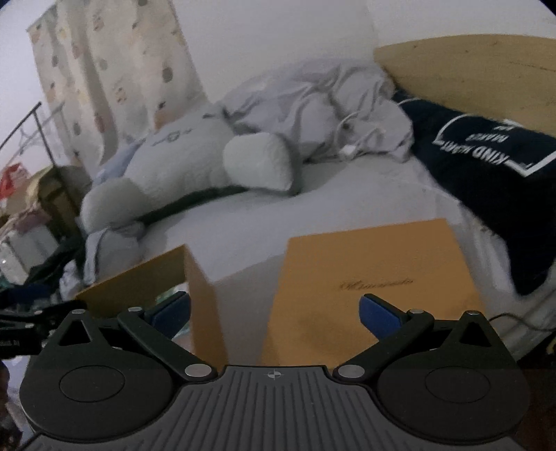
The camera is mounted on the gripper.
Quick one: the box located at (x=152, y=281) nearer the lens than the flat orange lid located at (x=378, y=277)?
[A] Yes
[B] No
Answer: [B]
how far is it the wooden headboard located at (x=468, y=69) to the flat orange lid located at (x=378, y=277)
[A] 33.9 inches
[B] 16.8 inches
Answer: [A]
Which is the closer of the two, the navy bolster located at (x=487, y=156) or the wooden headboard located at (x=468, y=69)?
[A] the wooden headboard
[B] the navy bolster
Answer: [B]
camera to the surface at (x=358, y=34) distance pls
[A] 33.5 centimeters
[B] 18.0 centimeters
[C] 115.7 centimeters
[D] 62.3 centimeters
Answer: [C]
